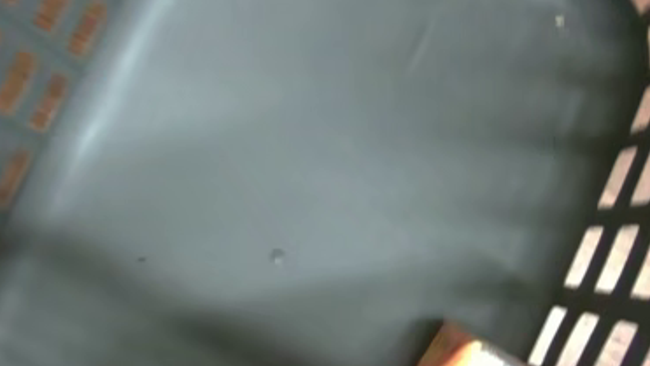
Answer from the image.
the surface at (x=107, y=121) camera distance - 10.9 inches
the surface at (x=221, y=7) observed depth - 11.2 inches
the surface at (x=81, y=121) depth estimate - 10.8 inches
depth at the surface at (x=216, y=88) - 10.9 inches
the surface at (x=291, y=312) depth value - 10.2 inches
